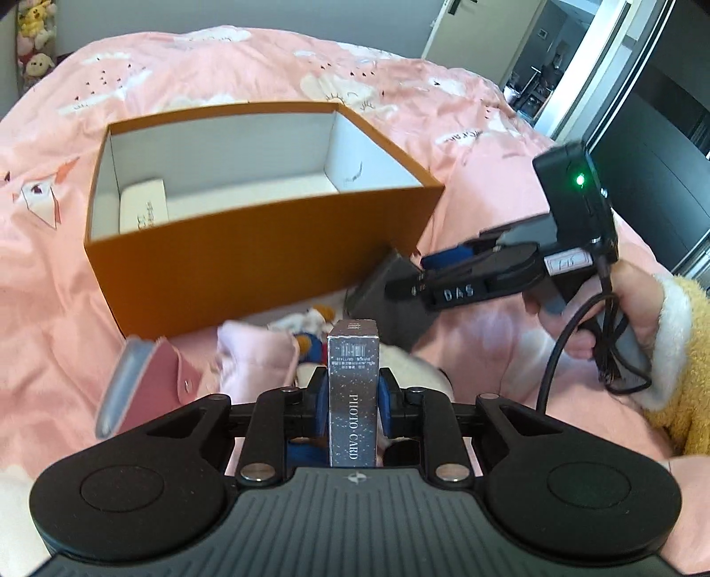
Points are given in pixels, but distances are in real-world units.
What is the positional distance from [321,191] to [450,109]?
1.602ft

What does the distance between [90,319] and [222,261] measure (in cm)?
14.2

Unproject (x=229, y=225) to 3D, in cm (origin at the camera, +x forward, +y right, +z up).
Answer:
(18.3, -7.5, 4.1)

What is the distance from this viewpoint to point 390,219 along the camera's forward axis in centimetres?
25.8

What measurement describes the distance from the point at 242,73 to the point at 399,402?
0.542 meters

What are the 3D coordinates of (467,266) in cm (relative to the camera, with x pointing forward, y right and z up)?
(20.8, 7.7, 1.7)

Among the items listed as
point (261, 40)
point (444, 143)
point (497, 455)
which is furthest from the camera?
point (261, 40)

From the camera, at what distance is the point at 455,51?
1.326 meters

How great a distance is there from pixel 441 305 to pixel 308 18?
1640 mm

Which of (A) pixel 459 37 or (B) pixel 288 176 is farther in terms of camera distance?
(A) pixel 459 37

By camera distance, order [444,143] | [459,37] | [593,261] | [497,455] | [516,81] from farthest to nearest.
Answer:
[516,81]
[459,37]
[444,143]
[593,261]
[497,455]

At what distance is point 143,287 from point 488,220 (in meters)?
0.349

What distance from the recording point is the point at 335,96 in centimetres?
56.7

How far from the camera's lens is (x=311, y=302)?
287mm

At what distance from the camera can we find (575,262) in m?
0.164

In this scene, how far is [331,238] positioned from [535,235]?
14.7 centimetres

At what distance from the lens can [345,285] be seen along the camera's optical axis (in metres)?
0.298

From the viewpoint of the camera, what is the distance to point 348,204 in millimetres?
222

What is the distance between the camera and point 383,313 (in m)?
0.261

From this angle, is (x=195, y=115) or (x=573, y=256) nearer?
(x=573, y=256)

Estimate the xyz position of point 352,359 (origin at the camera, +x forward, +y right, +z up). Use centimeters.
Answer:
(11.7, 0.0, -2.4)

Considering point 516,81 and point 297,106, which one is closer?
point 297,106

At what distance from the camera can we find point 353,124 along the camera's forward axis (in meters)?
0.367
